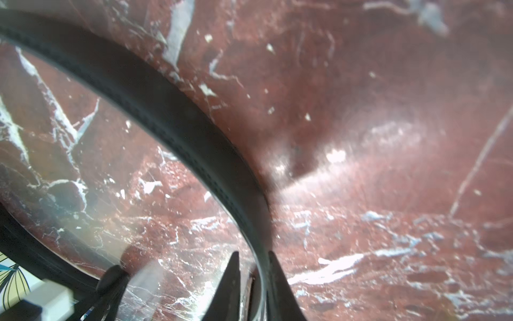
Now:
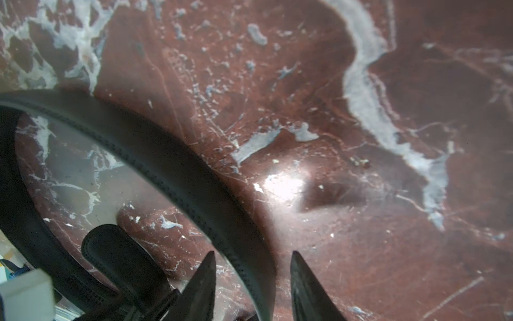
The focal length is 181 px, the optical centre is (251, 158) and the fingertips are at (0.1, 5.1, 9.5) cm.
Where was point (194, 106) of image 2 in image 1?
[100, 5]
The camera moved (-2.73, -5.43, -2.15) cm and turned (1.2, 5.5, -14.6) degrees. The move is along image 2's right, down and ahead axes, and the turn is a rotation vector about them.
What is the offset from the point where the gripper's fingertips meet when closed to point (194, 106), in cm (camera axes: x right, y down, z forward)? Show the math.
Match in image 1: (100, 5)
Lens distortion: small
With the camera's turn undone = (100, 5) rotated by (-1.2, -5.5, 14.6) degrees = (119, -37)
Shift in y = -37 - 106 = -143 px
Pixels from centre = -37 - 158 = -195 px
Depth = (focal length * move down - pixels from centre * move ahead) / shift = (181 * (-5.43) - (-195) * (-2.15)) / (-143) = (-982.83 - 419.25) / (-143) = -1402.08 / (-143) = 9.8 cm
Right of the camera ~ -3.1 cm
Down from the camera ~ -2.6 cm
From the fingertips = (right, down, depth) - fingertips = (-3.1, -2.6, 9.8) - (0.1, 5.1, 9.5) = (-3.2, -7.7, 0.3) cm
Would the fingertips close on that exact spot? no
